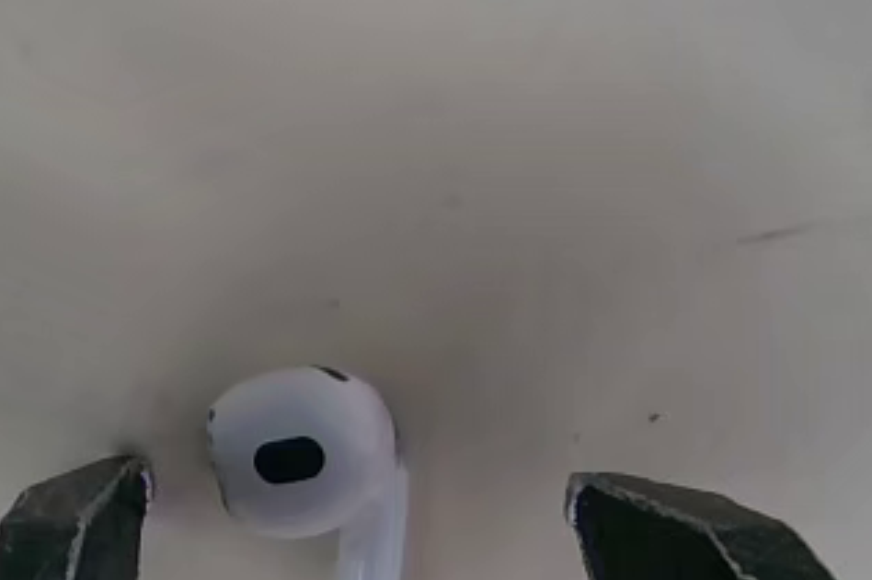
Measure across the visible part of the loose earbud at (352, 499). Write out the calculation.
True size ≈ 1.5 cm
Opposite edges: (257, 531), (406, 482)
Apparent size = √((406 − 257)² + (531 − 482)²) = 157 px
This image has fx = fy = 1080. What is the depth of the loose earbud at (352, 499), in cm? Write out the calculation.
Depth = focal length × true size / apparent size = 1080 × 1.5 / 157 = 10.3 cm
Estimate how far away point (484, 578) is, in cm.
10.7
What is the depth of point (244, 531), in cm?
10.4
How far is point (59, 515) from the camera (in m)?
0.09
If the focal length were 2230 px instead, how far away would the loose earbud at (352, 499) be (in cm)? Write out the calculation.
Depth = focal length × true size / apparent size = 2230 × 1.5 / 157 = 21.3 cm
